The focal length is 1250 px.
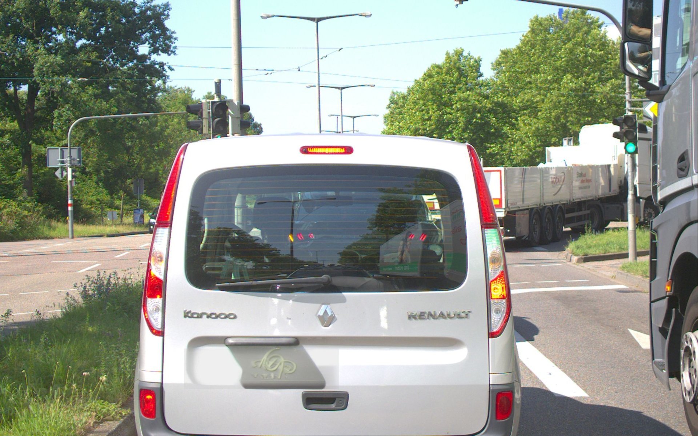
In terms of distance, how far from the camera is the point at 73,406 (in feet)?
25.2

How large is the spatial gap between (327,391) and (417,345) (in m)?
0.43

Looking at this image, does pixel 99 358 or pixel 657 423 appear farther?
pixel 99 358

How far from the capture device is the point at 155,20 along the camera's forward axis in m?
74.1

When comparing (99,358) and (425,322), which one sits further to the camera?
(99,358)

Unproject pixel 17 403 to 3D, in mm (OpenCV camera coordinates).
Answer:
(-1901, 1092, 7193)

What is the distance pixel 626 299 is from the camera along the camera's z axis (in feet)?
61.1

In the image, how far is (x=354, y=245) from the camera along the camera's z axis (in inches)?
210

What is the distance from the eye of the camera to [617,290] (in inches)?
802

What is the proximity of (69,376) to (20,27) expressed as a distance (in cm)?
6724

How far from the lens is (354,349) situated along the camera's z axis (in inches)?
209

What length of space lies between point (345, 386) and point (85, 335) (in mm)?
6268

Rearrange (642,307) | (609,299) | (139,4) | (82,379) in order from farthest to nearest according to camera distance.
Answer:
(139,4) → (609,299) → (642,307) → (82,379)

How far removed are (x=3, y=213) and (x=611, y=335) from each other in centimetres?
4437

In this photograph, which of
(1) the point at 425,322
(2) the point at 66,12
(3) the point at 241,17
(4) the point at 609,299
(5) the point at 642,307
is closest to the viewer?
(1) the point at 425,322

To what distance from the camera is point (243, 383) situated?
540 cm

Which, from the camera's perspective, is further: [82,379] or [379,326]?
[82,379]

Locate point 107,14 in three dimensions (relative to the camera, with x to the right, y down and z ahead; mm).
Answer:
(-13523, -11168, 70246)

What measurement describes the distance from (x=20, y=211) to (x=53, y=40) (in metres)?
16.8

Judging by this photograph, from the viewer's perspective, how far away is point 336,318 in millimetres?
5292

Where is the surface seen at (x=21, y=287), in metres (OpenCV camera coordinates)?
(-6.11, 1.37, 23.38)

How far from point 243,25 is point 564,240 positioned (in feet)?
51.6

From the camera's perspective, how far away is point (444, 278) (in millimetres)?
5462
